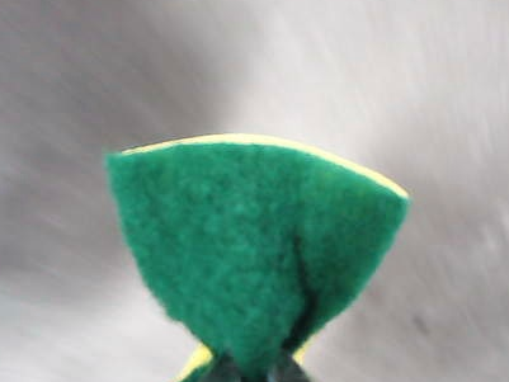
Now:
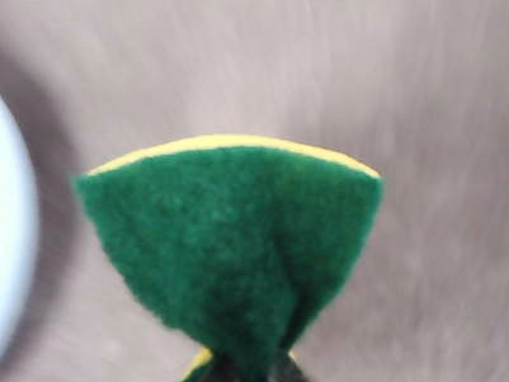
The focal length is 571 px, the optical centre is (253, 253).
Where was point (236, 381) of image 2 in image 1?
on the gripper
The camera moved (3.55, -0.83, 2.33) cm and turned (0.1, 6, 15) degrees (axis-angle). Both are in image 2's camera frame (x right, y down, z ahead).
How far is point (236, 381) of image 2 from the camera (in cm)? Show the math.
Same point in image 1: it moves with the camera, so can't triangulate
Depth ≈ 11.2 cm
